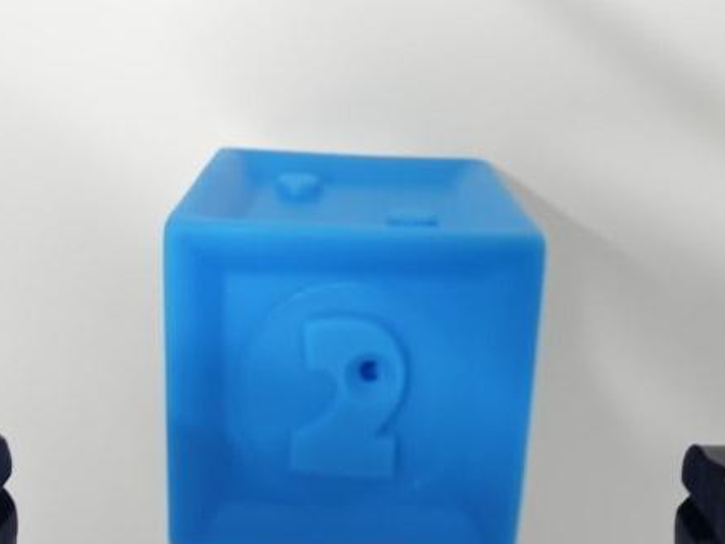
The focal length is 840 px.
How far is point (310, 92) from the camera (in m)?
0.162
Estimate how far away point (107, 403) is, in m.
0.181
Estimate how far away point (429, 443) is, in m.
0.125
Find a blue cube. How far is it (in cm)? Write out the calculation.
Position in the image: (353, 296)
Opposite edges: (168, 349), (533, 362)
Size in the image = √((533 − 168)² + (362 − 349)²) = 365 px
Real size ≈ 5.2 cm
Distance = focal length × real size / size in the image = 840 × 5.2 / 365 = 12.0 cm
